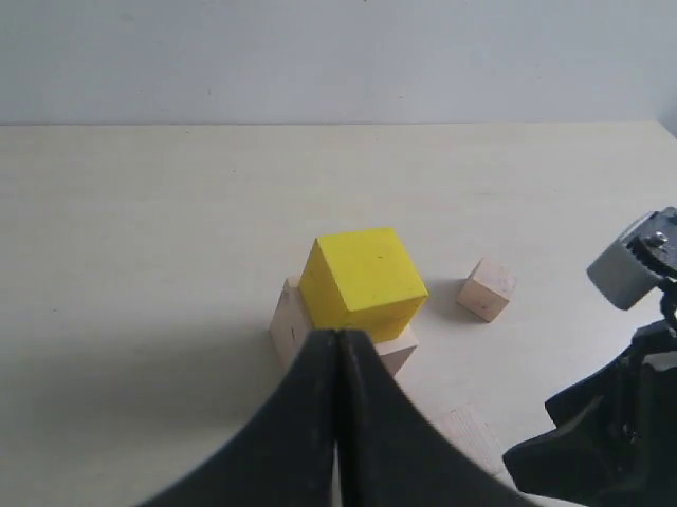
<question>Looking at the tiny pale wooden cube at pixel [485, 295], how wide is it, in m? Roughly is fine. Reply in plain English.</question>
<answer>The real-world width of the tiny pale wooden cube at pixel [485, 295] is close to 0.04 m.</answer>
<question>Across, is the top cube at pixel [361, 280] bigger than 0.05 m? Yes or no?</question>
<answer>Yes</answer>
<question>how far away is the top cube at pixel [361, 280] from the camera in this shot
[m] Roughly is fine. Reply in plain English.</question>
<answer>The distance between the lens and the top cube at pixel [361, 280] is 0.34 m.</answer>
